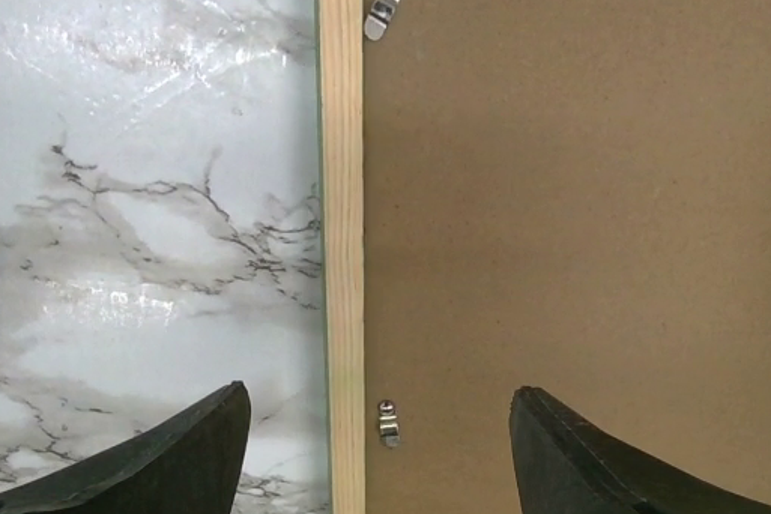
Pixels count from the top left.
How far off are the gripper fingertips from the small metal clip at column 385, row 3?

Distance from the claw tips to the small metal clip at column 385, row 3 is estimated at 14.6 cm.

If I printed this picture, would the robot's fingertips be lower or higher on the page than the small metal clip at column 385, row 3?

The robot's fingertips are lower in the picture.

